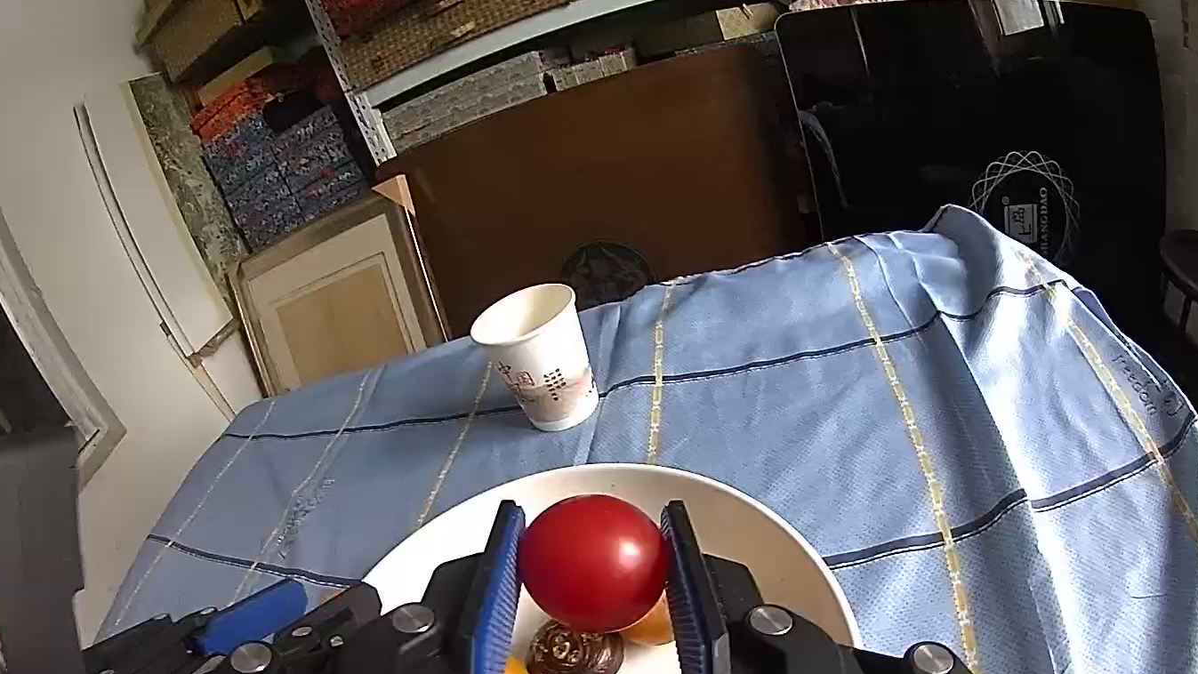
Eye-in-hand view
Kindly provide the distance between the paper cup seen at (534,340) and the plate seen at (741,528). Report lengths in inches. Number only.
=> 6.8
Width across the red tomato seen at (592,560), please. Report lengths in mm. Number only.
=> 31
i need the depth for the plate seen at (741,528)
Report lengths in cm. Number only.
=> 23.4
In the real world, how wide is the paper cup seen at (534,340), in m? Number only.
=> 0.061
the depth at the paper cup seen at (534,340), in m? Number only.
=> 0.340
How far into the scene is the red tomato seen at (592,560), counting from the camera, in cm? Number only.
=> 10.5
